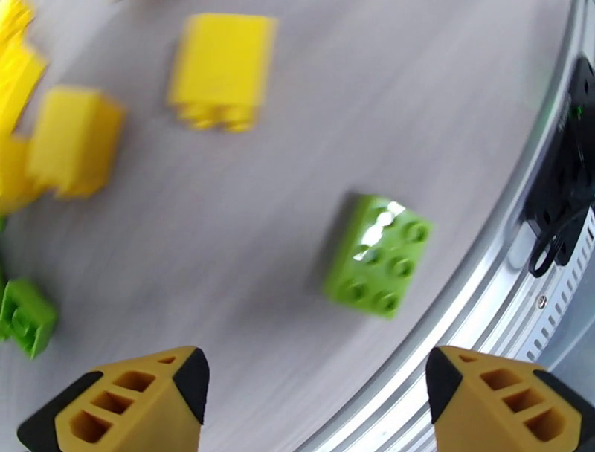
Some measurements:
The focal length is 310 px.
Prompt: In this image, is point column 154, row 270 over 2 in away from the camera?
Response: Yep.

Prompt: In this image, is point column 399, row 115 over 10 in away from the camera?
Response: Nope.

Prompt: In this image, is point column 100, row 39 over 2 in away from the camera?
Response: Yep.

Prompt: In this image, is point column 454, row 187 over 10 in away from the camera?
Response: Nope.

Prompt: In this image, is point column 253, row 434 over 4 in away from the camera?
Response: Yep.

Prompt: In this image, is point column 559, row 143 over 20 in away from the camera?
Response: Nope.

